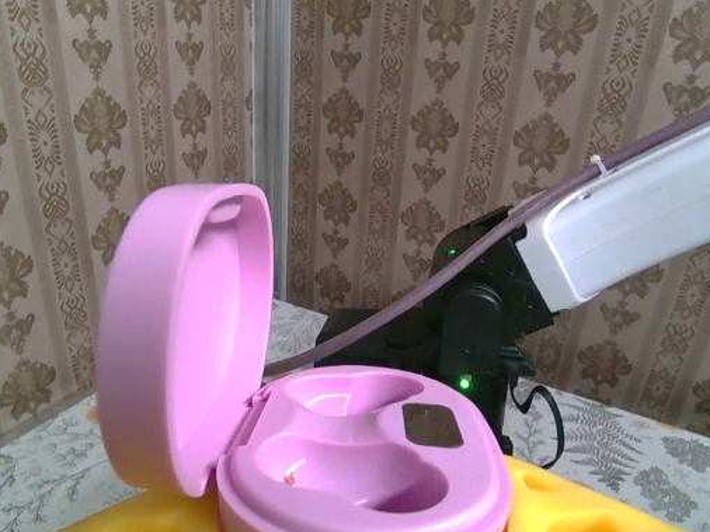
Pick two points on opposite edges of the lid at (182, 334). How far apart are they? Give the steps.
Actual size ~ 4.2 cm
Edges: (165, 491), (200, 185)
Size in the image = sqrt((200 - 165)**2 + (491 - 185)**2) = 308 px
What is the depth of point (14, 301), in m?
0.566
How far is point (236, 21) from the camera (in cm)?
74.4
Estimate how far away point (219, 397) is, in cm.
10.0
